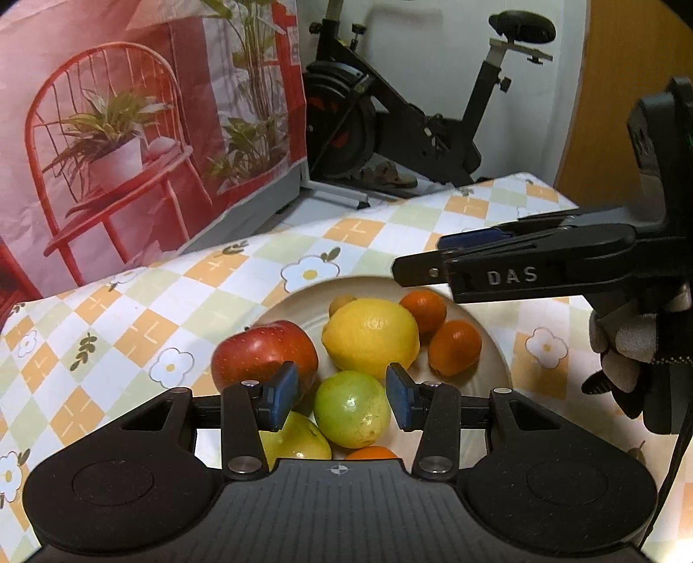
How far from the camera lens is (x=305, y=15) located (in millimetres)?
855

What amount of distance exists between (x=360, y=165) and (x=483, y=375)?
1178 millimetres

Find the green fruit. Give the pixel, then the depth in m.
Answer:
[351, 409], 0.170 m

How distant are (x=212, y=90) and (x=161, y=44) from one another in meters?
0.218

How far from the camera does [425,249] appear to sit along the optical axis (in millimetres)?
335

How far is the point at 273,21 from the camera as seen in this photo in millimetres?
737

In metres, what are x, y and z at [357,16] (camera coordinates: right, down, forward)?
(0.076, -1.173, 0.998)

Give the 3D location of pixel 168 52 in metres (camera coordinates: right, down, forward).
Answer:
(-0.410, -0.575, 0.531)

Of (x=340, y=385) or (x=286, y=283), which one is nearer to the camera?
(x=340, y=385)

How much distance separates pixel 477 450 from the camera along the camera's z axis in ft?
0.568

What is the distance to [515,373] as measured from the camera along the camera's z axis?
0.740ft

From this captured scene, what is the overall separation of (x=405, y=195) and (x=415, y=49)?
0.645 m

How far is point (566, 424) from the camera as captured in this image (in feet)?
0.213

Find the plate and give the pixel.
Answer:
(493, 346)

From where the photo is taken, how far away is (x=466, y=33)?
2.848 ft

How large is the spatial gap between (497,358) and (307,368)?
0.437ft

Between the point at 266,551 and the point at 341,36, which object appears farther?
the point at 341,36

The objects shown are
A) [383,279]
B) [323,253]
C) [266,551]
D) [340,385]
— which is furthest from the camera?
[323,253]

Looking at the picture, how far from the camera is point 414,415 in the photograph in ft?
0.343
